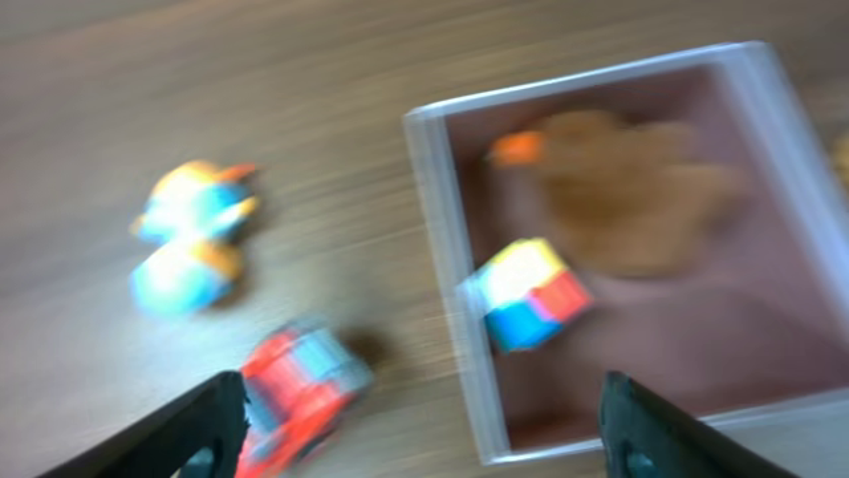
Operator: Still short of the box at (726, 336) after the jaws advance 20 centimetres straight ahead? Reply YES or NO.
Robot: NO
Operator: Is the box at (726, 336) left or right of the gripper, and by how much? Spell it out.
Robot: Right by twenty centimetres
